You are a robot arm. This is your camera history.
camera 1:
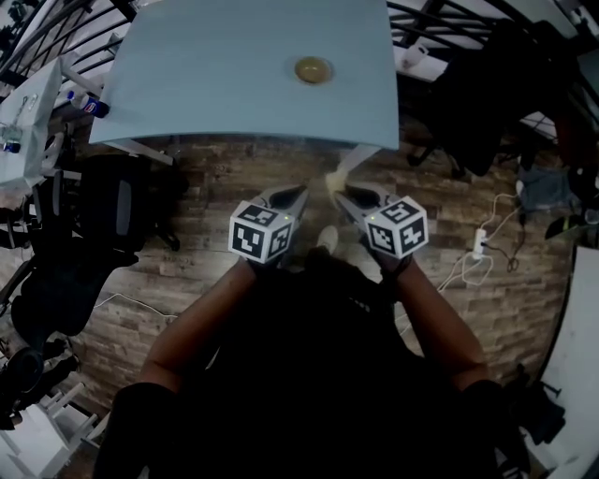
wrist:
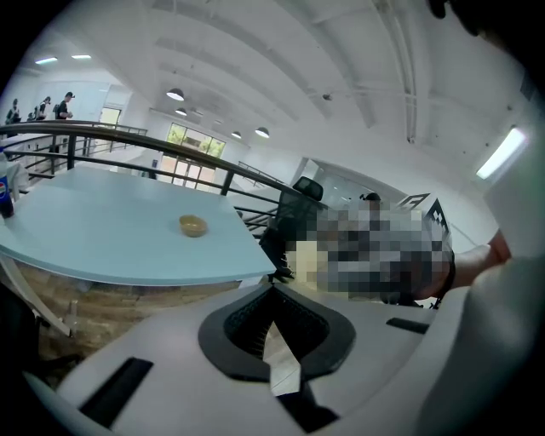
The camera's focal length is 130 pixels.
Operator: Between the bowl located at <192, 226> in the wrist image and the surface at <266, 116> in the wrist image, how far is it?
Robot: About 19.7 ft
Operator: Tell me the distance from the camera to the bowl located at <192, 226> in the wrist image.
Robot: About 1.6 ft
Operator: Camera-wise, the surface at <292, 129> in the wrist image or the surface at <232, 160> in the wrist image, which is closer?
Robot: The surface at <292, 129> in the wrist image
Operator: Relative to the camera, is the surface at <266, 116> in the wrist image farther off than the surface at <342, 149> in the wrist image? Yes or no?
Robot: Yes
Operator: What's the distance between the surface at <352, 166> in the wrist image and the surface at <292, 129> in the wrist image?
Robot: About 10.2 ft
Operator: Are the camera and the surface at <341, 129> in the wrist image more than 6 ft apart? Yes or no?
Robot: Yes
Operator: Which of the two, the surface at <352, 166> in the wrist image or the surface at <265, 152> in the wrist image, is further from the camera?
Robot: The surface at <265, 152> in the wrist image
